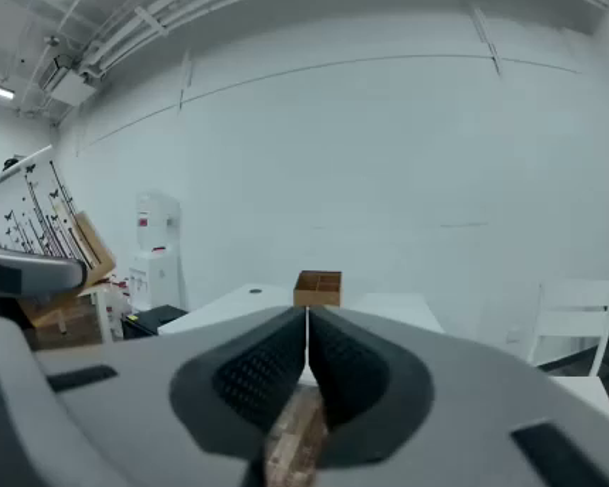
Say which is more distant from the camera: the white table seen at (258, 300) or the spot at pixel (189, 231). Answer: the spot at pixel (189, 231)
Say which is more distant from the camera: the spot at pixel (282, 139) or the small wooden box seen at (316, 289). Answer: the spot at pixel (282, 139)
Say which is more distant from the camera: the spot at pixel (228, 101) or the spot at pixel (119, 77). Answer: the spot at pixel (119, 77)
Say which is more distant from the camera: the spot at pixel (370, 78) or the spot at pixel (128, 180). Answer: the spot at pixel (128, 180)
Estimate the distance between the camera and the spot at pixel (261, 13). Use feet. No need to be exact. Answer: approx. 4 ft
